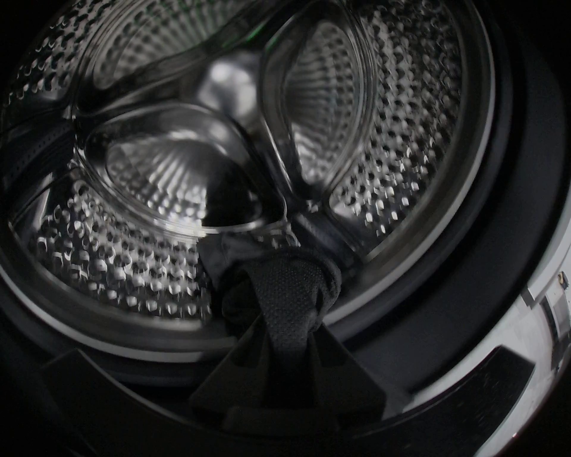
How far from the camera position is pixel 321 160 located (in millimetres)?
279

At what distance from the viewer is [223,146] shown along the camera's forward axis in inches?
8.07

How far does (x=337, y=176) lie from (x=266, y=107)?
18.6cm

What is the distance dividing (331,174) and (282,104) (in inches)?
6.48

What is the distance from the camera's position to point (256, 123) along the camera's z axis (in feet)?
0.628

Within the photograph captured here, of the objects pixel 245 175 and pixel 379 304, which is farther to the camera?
pixel 245 175

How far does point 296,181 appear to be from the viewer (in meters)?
0.280

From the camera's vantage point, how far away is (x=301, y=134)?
0.230 metres

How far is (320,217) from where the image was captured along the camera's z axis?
28.9 centimetres

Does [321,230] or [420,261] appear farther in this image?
[321,230]

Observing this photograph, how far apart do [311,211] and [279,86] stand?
0.745 feet

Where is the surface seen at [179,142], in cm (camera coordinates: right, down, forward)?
(-15.2, -12.2, 17.7)

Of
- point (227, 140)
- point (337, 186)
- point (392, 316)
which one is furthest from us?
point (337, 186)

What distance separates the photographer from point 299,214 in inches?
12.07

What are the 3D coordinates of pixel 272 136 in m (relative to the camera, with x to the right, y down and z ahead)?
(-0.019, -0.137, 0.211)

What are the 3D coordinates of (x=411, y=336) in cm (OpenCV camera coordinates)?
(8.3, 7.2, 7.0)

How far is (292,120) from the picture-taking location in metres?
0.209

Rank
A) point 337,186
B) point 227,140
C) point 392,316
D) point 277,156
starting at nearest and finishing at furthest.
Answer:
point 392,316 < point 227,140 < point 277,156 < point 337,186

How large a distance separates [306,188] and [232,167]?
14.6 centimetres

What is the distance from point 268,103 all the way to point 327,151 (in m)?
0.143

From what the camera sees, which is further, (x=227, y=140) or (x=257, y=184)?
(x=257, y=184)

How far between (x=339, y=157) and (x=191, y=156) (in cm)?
25.9

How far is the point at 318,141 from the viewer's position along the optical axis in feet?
0.831
